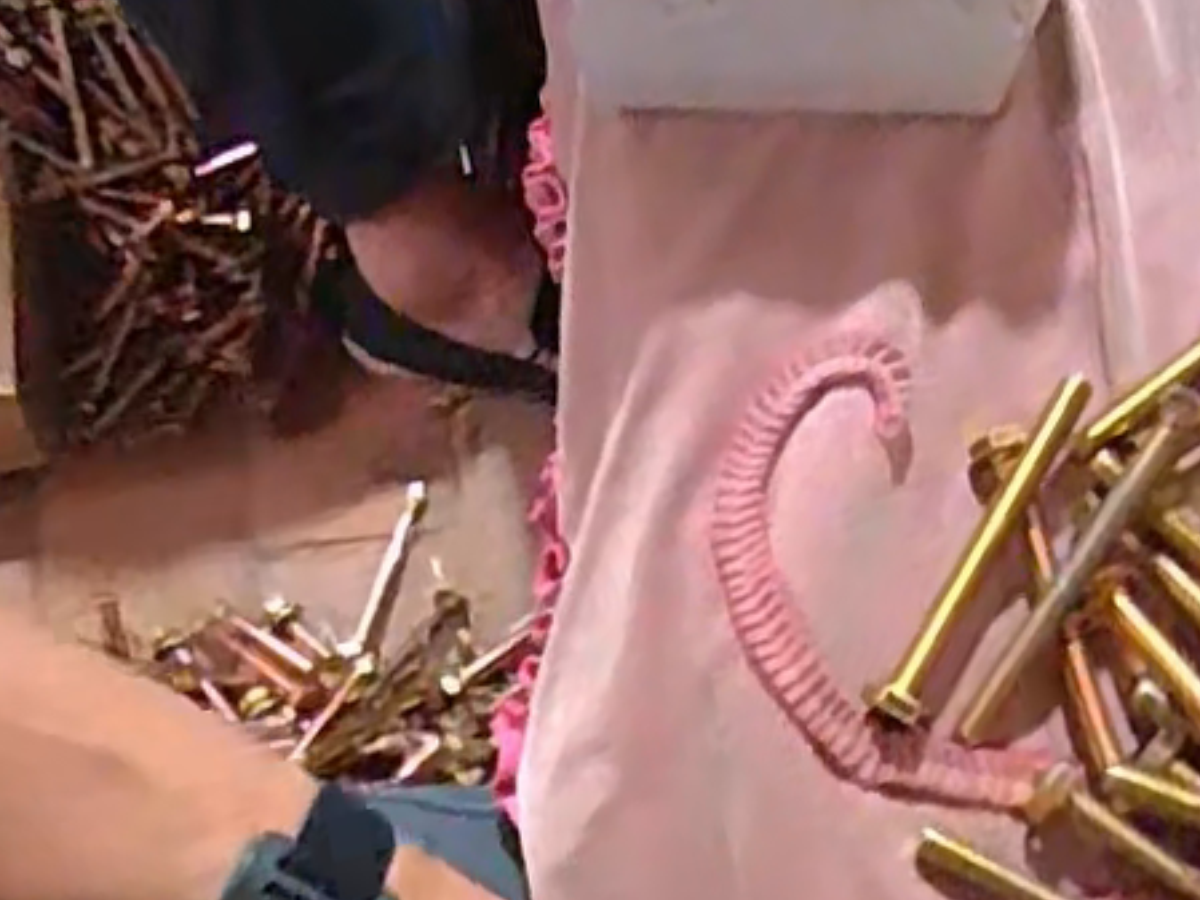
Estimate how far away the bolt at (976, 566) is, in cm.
40.7
